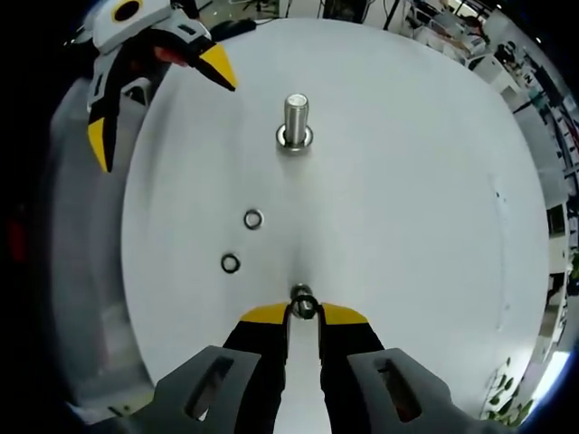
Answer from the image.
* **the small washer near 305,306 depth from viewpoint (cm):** 12.5
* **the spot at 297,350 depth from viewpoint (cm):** 15.5
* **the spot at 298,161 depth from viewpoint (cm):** 18.8
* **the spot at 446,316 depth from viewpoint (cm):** 16.2
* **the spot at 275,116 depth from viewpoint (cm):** 19.7
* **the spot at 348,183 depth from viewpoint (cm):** 18.5
